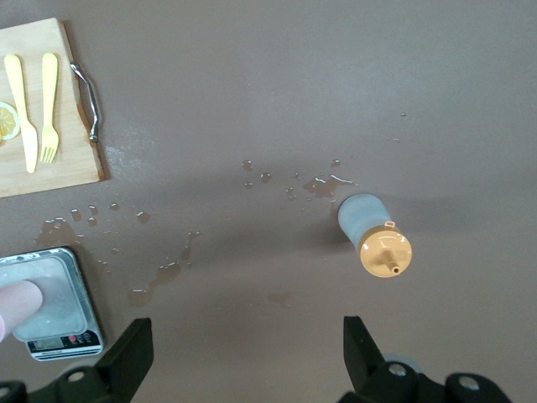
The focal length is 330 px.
How far must the jaws travel forward to reach the level of the sauce bottle @ <369, 225>? Roughly is fine. Spell it out.
Answer:
Nine inches.
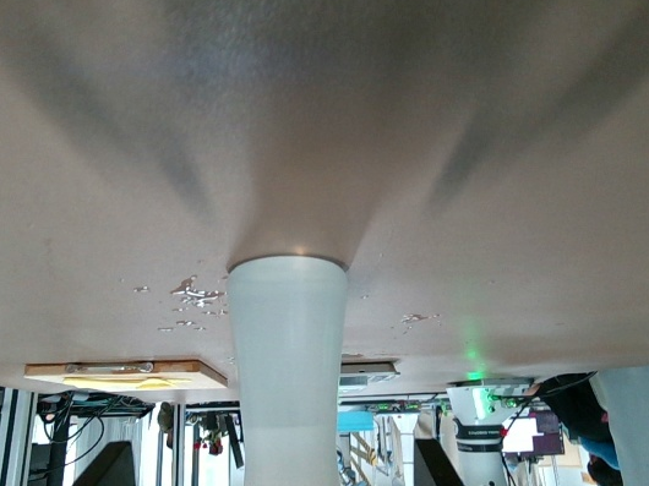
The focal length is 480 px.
How far must the jaws travel forward to reach the level of the bottle @ <285, 393>? Roughly is fine. Spell it out.
Answer:
Three inches.
